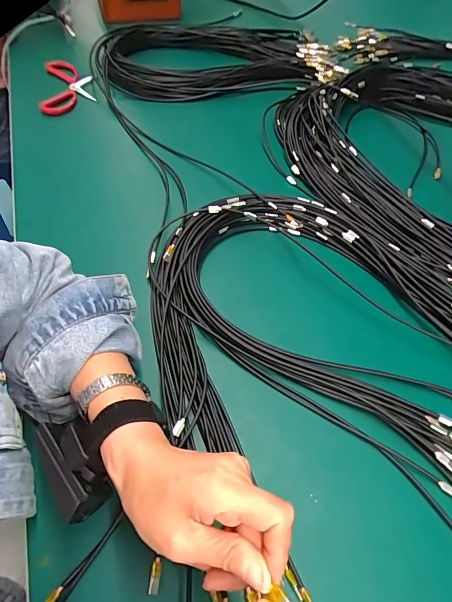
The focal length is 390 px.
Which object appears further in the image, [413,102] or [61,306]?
[413,102]

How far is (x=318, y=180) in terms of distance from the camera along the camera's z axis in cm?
58.2

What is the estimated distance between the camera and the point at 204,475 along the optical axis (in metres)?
0.220

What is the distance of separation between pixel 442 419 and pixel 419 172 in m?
0.421

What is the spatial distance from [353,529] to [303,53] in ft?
2.831

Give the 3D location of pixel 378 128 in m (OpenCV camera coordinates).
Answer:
(0.277, -0.315, 0.707)

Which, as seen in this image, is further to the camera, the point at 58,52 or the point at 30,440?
the point at 58,52

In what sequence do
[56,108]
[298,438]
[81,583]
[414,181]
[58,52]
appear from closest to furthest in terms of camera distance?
[81,583], [298,438], [414,181], [56,108], [58,52]

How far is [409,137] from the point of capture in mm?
690

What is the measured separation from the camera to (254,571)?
0.203 m

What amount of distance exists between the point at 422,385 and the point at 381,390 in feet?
0.149

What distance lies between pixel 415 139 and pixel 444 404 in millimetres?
501

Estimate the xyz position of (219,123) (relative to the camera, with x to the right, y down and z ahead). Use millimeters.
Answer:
(-13, -338, 741)

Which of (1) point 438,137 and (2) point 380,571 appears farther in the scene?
(1) point 438,137

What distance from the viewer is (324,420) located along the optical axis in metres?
0.388

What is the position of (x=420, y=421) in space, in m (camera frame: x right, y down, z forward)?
(0.192, 0.120, 0.384)

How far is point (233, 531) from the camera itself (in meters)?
0.220

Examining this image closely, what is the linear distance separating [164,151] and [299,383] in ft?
1.416

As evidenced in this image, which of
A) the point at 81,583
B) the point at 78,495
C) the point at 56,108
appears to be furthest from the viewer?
the point at 56,108

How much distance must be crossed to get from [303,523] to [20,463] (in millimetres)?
250

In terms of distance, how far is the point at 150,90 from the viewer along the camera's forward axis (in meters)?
0.714

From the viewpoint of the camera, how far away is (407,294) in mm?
474

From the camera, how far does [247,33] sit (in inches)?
31.74
